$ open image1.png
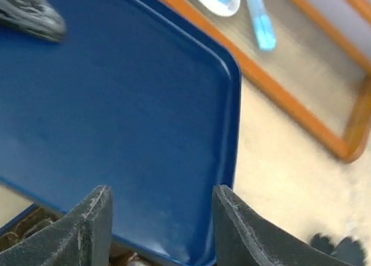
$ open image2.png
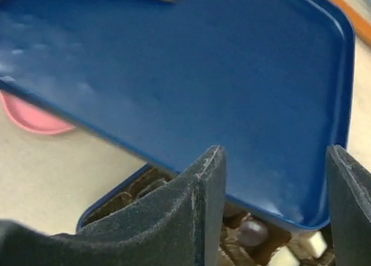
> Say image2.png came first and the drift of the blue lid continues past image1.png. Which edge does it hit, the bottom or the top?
the bottom
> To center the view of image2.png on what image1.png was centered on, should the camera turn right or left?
right
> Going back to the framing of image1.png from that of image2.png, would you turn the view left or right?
right
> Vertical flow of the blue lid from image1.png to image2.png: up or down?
up
